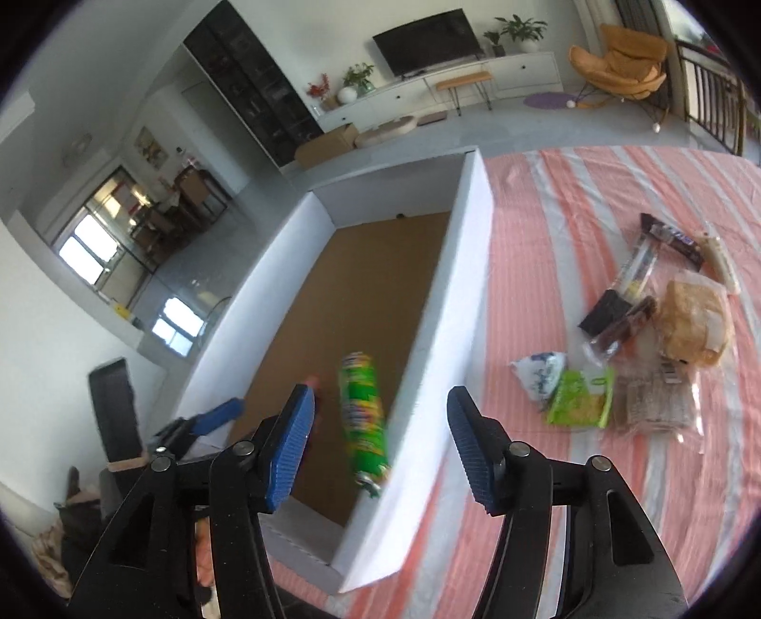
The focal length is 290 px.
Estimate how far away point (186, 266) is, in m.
3.083
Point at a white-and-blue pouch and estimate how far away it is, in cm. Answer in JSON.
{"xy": [542, 374], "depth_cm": 20.6}
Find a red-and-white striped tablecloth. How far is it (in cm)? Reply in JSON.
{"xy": [547, 200], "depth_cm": 35.1}
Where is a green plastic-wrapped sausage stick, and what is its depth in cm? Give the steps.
Location: (364, 419)
Edge pixels: (343, 426), (385, 422)
Size in pixels = sqrt((385 - 343)^2 + (426 - 422)^2) = 42 px
Physical size ≈ 2.5 cm
Distance = focal length * physical size / size in pixels = 290 * 2.5 / 42 = 17.3 cm
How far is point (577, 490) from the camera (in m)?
0.058
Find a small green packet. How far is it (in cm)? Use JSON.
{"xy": [578, 400], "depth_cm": 18.9}
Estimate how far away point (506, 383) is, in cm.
24.9
